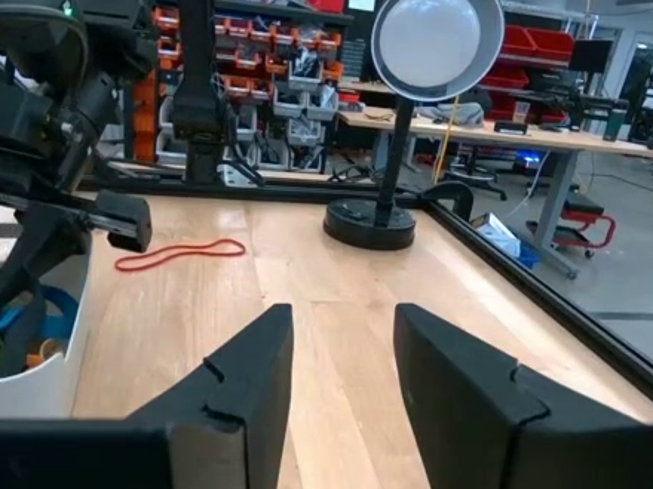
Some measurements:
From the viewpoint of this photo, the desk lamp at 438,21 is 45.5cm away.
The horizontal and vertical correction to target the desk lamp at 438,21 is 12.4cm right and 8.9cm up.
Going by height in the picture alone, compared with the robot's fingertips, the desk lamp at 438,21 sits higher.
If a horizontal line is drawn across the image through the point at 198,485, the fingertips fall above it.
